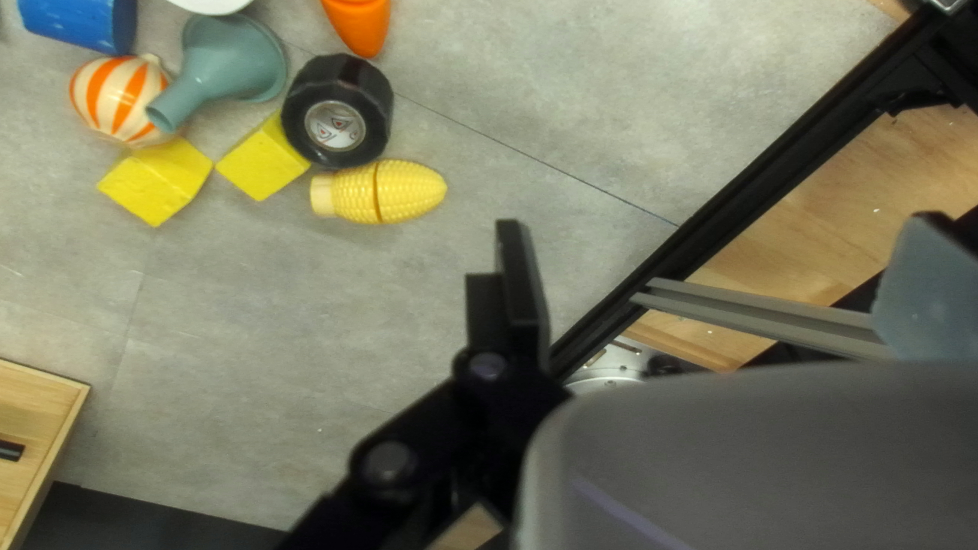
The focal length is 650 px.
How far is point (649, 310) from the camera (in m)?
0.457
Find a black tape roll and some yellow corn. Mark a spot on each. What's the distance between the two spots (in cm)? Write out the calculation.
Black tape roll: pixel (335, 112), depth ≈ 32.9 cm
Yellow corn: pixel (382, 193), depth ≈ 36.2 cm
Gap in the image plane ≈ 4.4 cm
Depth gap = 36.2 − 32.9 = 3.3 cm
Straight-line distance = √(gap in the image plane² + depth gap²) = √(4.4² + 3.3²) = 5.5 cm
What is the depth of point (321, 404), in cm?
57.6
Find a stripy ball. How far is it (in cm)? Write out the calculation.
Position in the image: (119, 95)
Edges: (116, 58), (122, 142)
Apparent size = √((122 − 116)² + (142 − 58)²) = 84 px
True size ≈ 4.1 cm
Distance = focal length × true size ÷ apparent size = 650 × 4.1 ÷ 84 = 31.7 cm
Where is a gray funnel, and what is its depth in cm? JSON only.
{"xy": [239, 58], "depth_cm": 32.2}
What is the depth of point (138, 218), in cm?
42.3
